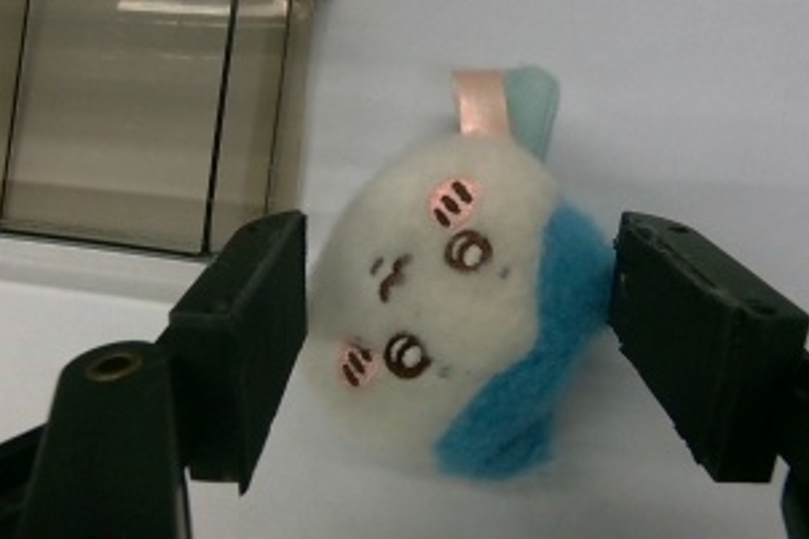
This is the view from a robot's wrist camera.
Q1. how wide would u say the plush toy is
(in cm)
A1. 4.3cm

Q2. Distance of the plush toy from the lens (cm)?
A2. 9.7cm

